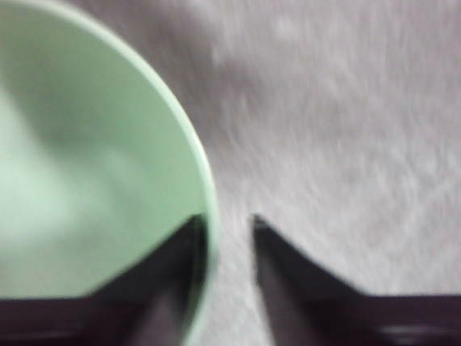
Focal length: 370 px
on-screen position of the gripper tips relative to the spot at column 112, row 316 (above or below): above
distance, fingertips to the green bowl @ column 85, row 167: 8.6 cm
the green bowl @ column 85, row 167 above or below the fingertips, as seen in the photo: above
